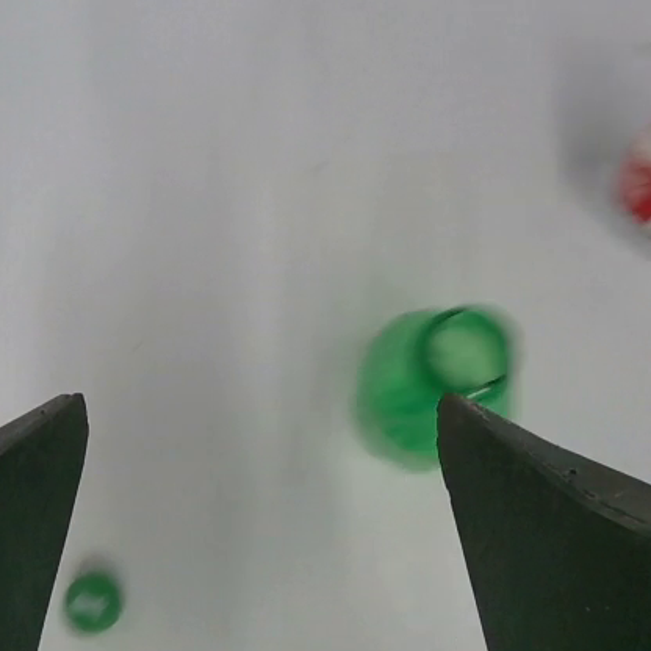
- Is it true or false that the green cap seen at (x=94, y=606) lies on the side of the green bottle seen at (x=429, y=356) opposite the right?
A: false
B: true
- B
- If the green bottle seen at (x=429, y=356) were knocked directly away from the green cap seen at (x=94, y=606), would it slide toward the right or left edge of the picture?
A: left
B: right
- B
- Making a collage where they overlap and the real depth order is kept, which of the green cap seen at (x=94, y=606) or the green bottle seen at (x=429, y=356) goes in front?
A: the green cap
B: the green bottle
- B
